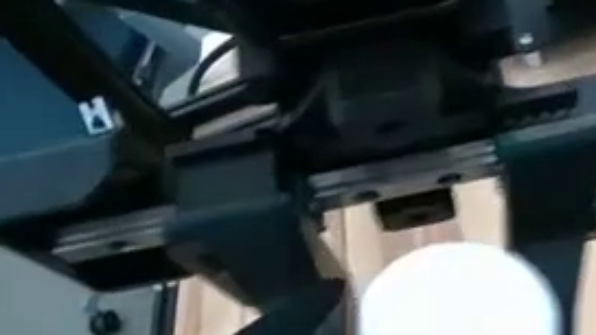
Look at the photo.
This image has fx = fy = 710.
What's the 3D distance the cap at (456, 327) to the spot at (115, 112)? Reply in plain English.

The cap at (456, 327) and the spot at (115, 112) are 0.516 meters apart.

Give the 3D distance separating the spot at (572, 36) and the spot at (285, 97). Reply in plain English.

In the real scene, the spot at (572, 36) and the spot at (285, 97) are separated by 0.407 meters, point to point.

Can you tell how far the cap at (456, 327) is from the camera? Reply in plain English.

The cap at (456, 327) is at a depth of 0.093 meters.

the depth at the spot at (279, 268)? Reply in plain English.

By my estimate, the spot at (279, 268) is 0.151 meters from the camera.

